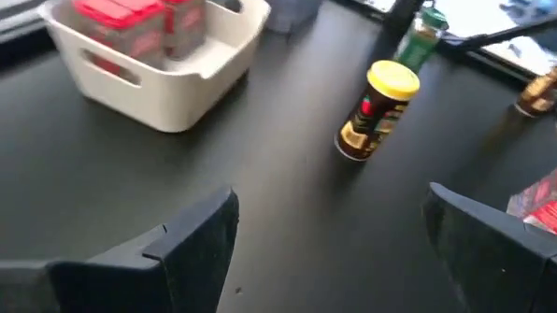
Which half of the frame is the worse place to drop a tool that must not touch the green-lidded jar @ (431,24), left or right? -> right
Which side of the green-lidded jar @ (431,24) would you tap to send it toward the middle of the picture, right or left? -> right
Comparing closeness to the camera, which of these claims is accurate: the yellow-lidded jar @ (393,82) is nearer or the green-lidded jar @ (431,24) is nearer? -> the yellow-lidded jar is nearer
